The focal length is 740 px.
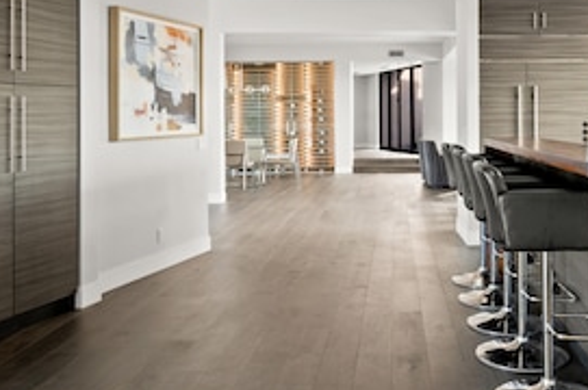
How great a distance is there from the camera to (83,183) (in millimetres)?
5188

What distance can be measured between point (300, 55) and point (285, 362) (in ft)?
33.8

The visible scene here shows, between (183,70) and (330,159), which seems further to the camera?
(330,159)

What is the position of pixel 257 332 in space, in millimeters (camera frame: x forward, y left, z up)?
(4365, 185, -761)

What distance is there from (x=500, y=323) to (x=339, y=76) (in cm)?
966

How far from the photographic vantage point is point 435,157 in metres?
10.6

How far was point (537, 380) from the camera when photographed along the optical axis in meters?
3.44

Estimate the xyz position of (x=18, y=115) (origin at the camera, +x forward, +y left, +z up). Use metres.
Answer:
(4.56, 1.56, 0.48)

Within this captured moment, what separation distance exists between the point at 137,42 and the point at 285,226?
3.09 metres

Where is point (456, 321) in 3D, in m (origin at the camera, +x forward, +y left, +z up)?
(4.41, -0.97, -0.75)

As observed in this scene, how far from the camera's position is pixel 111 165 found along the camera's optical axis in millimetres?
5513

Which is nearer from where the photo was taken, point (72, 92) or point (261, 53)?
point (72, 92)

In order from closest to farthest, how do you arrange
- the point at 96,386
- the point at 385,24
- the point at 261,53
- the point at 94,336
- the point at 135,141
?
the point at 96,386, the point at 94,336, the point at 135,141, the point at 385,24, the point at 261,53

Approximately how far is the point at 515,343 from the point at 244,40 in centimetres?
974

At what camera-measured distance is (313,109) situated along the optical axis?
1377 cm

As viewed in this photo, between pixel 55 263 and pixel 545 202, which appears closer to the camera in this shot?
pixel 545 202

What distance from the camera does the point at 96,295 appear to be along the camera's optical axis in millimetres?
5345

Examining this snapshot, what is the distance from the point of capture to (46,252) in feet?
16.0

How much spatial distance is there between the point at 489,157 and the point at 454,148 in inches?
34.7

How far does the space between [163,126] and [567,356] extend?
3.60 meters

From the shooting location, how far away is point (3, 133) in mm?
4463

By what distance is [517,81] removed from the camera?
22.0ft

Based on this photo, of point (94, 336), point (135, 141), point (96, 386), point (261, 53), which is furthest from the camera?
point (261, 53)
